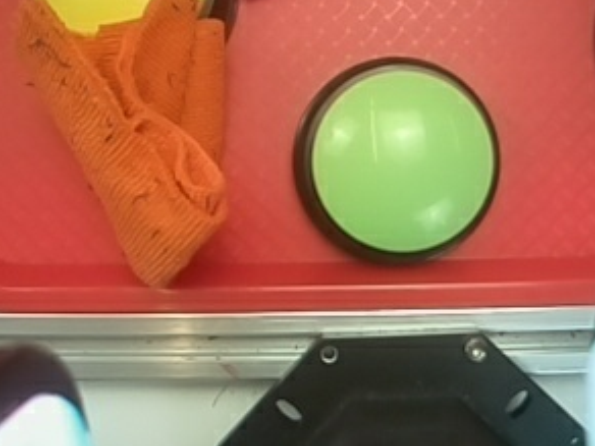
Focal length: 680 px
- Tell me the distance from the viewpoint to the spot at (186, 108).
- Approximately 0.258 metres.
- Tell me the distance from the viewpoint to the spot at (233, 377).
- Approximately 0.299 metres.
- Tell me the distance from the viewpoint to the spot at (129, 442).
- Approximately 0.302 metres.
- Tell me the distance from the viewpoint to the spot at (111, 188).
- Approximately 0.233 metres.
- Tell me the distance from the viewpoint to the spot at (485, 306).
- Approximately 0.285 metres.
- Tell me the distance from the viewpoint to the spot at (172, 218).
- Approximately 0.225 metres.
